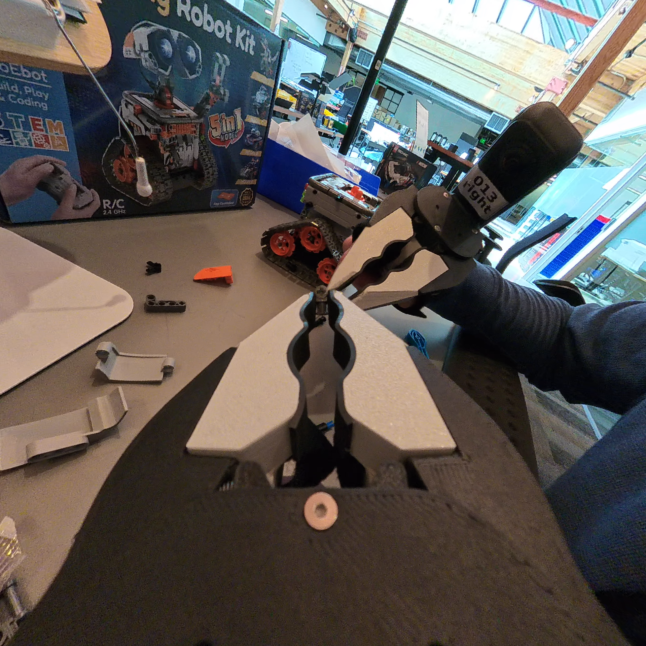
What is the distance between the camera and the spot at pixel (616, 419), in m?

Around 2.041 m.

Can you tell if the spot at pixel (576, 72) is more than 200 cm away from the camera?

Yes

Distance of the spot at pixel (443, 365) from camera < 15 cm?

No

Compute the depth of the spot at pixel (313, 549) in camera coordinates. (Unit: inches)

The depth is 1.8 in.

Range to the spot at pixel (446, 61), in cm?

Approximately 495.5 cm.

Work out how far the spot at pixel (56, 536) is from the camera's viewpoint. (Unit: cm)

Close to 12.7 cm.

